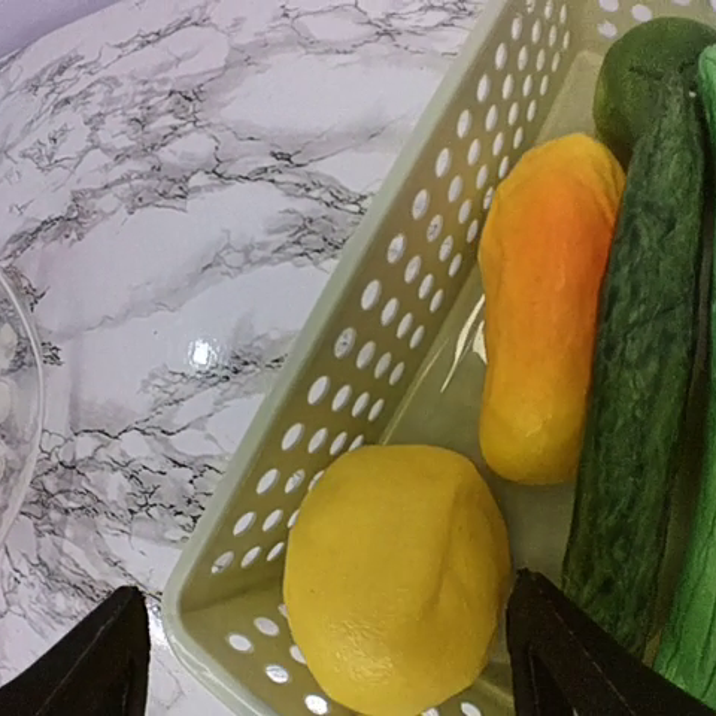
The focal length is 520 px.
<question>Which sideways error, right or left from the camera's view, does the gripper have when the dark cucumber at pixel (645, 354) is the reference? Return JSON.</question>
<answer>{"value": "left"}</answer>
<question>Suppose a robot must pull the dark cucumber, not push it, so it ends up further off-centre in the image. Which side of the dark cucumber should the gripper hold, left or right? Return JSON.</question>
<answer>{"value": "right"}</answer>
